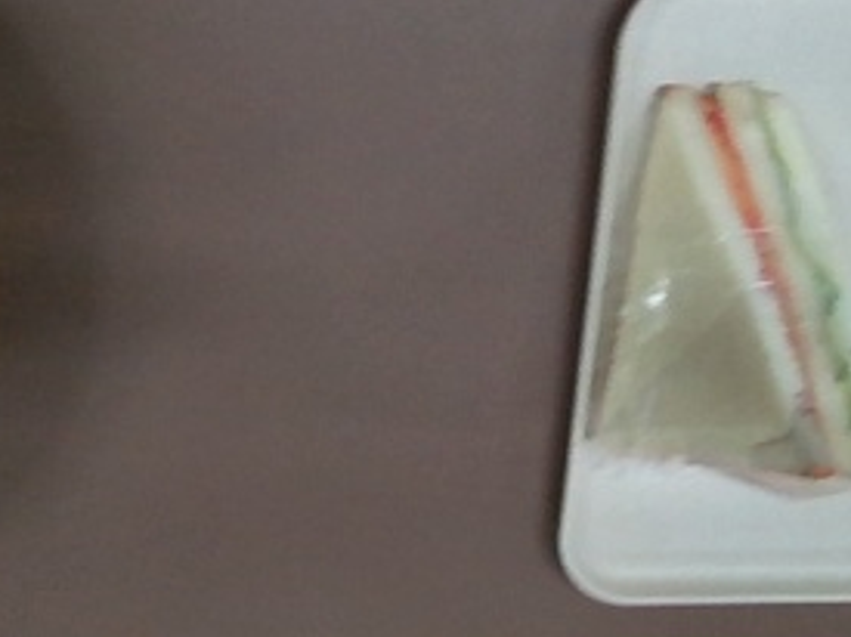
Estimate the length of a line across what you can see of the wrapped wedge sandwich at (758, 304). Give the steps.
Physical size ~ 13.9 cm
Edges: (737, 471), (785, 107)
Size in the image = sqrt((785 - 737)**2 + (471 - 107)**2) = 367 px
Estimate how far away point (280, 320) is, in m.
0.471
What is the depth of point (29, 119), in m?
0.438
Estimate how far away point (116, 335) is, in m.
0.470
